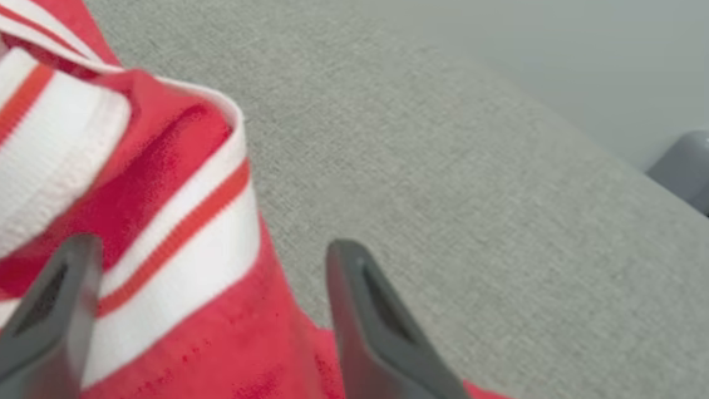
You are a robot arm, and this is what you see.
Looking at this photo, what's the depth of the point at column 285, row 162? It's about 23.8 cm away.
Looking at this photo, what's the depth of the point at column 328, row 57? It's about 30.0 cm away.
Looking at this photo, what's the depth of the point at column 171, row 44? It's about 25.7 cm away.
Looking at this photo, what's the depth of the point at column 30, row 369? It's about 7.1 cm away.
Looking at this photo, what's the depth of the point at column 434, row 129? It's about 29.0 cm away.
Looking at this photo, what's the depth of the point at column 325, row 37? It's about 31.0 cm away.
